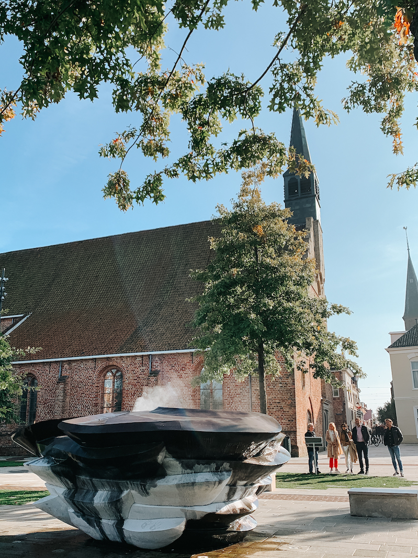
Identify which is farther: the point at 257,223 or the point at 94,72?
the point at 257,223

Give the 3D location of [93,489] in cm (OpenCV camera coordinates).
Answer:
(-136, 249, 542)

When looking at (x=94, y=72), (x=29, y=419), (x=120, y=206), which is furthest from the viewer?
(x=29, y=419)

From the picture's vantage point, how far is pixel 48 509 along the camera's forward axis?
19.4ft

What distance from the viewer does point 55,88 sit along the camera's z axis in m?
6.60

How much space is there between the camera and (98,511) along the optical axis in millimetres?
5293

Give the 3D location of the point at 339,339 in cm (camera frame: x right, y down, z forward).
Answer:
(457, 212, 1659)

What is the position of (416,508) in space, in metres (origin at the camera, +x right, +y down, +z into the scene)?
(3.20, 3.54, 7.26)

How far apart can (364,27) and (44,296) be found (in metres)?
29.0

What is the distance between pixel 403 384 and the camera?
127 ft

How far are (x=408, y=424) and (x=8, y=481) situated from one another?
32.5m

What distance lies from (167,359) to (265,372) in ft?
28.5

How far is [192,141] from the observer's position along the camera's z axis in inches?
343

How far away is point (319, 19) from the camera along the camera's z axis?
7.27 metres

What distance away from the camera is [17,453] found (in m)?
26.9

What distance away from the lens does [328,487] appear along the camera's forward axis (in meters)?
11.5

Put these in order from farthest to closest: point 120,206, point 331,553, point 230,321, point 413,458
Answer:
point 413,458 > point 230,321 > point 120,206 > point 331,553

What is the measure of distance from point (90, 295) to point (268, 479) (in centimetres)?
2634

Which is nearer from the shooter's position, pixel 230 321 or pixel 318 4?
pixel 318 4

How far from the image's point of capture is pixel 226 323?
15.1 m

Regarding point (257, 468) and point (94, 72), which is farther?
point (94, 72)

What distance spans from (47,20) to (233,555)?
686cm

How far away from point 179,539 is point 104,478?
4.48ft
